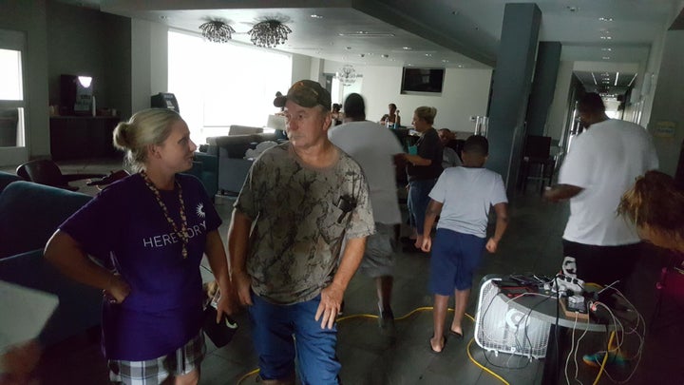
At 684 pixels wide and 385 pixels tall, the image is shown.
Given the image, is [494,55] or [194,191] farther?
[494,55]

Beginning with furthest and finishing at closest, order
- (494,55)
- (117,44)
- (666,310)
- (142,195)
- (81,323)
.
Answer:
(494,55) → (117,44) → (666,310) → (81,323) → (142,195)

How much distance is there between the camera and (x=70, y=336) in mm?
2541

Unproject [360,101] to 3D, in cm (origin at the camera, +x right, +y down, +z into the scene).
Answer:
(12, -61, 304)

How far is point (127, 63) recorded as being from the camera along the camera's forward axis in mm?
9773

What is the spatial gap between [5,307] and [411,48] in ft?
30.9

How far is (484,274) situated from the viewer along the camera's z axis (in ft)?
14.5

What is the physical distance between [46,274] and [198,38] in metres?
10.4

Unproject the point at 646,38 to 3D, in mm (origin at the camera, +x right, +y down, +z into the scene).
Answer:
(5745, -2904, 8539)

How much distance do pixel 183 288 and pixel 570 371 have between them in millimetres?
2470

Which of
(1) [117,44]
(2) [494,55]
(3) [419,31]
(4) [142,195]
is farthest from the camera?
(2) [494,55]

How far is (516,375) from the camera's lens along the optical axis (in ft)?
8.95

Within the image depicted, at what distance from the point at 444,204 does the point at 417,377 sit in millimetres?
1030

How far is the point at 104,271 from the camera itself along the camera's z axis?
142 centimetres

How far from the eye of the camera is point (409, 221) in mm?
5676

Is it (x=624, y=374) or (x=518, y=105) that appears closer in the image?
(x=624, y=374)

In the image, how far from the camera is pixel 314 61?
650 inches

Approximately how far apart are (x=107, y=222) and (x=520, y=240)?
5182mm

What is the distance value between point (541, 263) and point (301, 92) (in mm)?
4135

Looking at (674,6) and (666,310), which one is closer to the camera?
(666,310)

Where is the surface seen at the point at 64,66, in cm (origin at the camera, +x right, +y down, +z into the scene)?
(-578, -263, 941)

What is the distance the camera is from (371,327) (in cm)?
315

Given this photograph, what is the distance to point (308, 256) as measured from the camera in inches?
65.6
